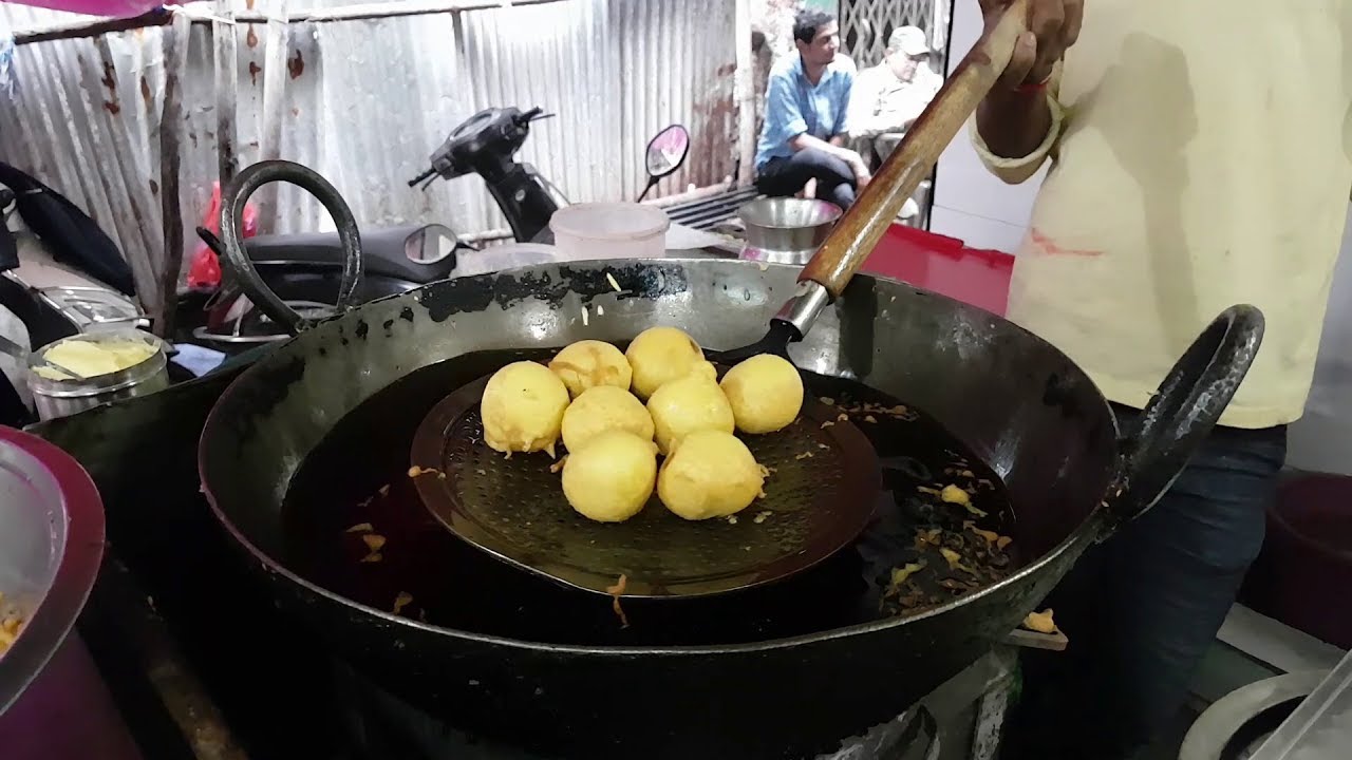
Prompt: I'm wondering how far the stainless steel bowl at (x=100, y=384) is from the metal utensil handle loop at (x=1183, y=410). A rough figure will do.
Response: The straight-line distance between the metal utensil handle loop at (x=1183, y=410) and the stainless steel bowl at (x=100, y=384) is 97cm.

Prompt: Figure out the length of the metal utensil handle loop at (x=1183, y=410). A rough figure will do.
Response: Based on the photo, the length of the metal utensil handle loop at (x=1183, y=410) is estimated at 17cm.

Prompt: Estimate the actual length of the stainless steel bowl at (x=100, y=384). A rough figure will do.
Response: Taking its longest dimension, the stainless steel bowl at (x=100, y=384) measures about 14cm.

